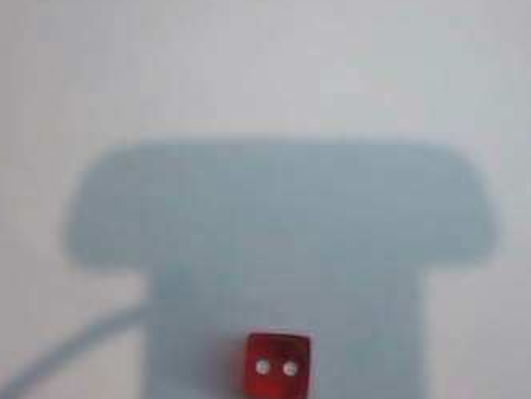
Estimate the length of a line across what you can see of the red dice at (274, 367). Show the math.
True size: about 1.2 cm
Opposite edges: (245, 367), (309, 367)
Apparent size = 309 - 245 = 64 px
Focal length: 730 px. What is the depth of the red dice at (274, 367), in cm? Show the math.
Distance from the camera = focal length * true size / apparent size = 730 * 1.2 / 64 = 13.7 cm
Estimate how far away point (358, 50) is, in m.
0.159
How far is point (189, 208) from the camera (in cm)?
15.0
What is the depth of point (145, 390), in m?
0.142
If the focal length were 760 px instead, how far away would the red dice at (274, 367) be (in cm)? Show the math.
Distance from the camera = focal length * true size / apparent size = 760 * 1.2 / 64 = 14.2 cm
